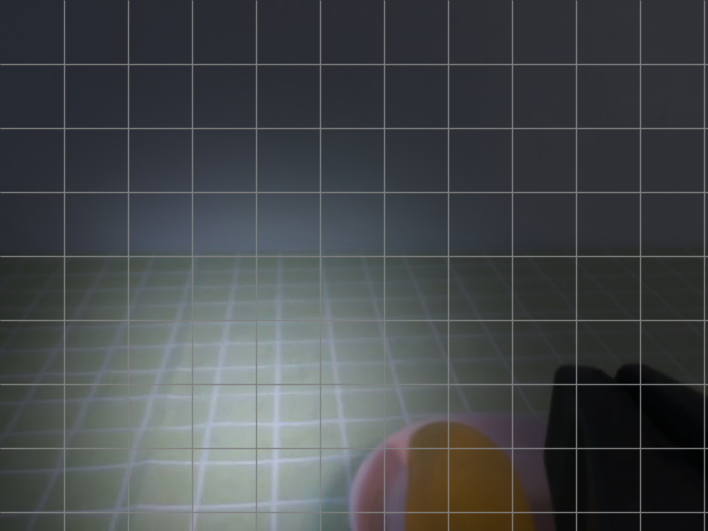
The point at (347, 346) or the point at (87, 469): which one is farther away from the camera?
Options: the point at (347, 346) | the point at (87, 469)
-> the point at (347, 346)
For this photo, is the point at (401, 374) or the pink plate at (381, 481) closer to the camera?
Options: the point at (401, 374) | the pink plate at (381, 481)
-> the pink plate at (381, 481)
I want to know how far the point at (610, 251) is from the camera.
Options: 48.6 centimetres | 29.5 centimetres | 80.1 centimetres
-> 80.1 centimetres
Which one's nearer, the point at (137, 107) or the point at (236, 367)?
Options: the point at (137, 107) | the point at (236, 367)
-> the point at (236, 367)
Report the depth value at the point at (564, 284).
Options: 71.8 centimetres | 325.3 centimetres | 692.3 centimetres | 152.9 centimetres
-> 71.8 centimetres
